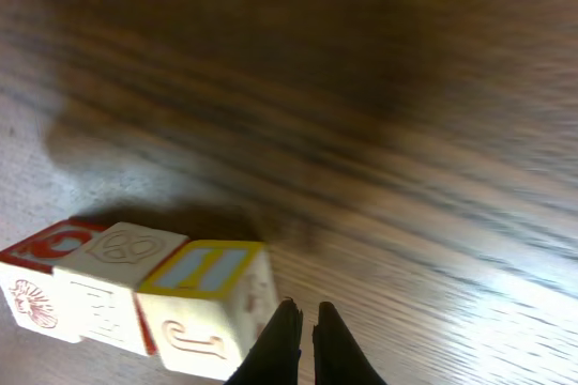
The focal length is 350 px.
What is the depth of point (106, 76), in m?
0.110
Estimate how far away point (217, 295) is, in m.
0.094
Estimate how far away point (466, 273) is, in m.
0.099
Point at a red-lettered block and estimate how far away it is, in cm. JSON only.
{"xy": [24, 263], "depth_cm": 11.6}
